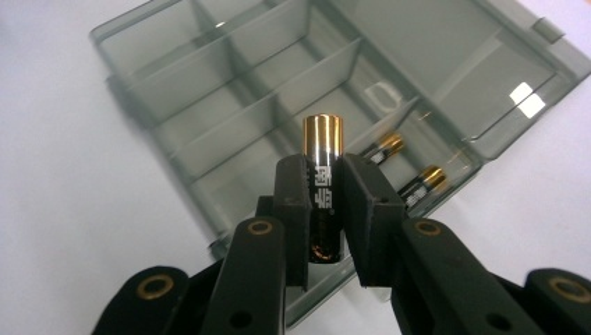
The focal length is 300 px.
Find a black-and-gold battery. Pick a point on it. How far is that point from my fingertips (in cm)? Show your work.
Where the fingertips would meet: pixel (318, 184), depth ≈ 11.2 cm
Black-and-gold battery: pixel (322, 126), depth ≈ 9.1 cm
Forward = object depth - fingertip depth = 9.1 - 11.2 = -2.1 cm
Right of the fingertips ≈ -0.1 cm
Down from the fingertips ≈ -1.9 cm
Straight-line distance = √(forward² + right² + down²) = √((-2.1)² + (-0.1)² + (-1.9)²) = 2.8 cm
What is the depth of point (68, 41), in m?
0.221
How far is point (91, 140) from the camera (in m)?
0.198
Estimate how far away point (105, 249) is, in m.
0.177
